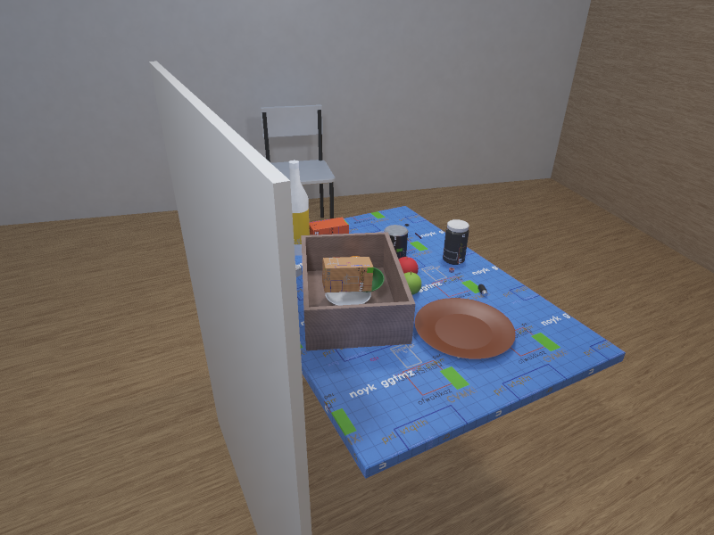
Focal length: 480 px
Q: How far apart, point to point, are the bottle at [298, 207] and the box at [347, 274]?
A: My estimate is 0.35 m.
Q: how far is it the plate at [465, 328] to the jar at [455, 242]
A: It comes to 0.34 m.
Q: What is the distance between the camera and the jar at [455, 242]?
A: Close to 1.48 m.
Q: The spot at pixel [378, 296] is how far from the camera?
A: About 1.36 m from the camera.
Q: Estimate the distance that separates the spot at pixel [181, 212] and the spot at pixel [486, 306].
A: About 0.92 m apart.
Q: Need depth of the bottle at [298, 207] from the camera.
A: Roughly 1.48 m from the viewpoint.
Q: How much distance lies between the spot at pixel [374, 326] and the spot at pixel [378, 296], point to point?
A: Approximately 0.22 m.
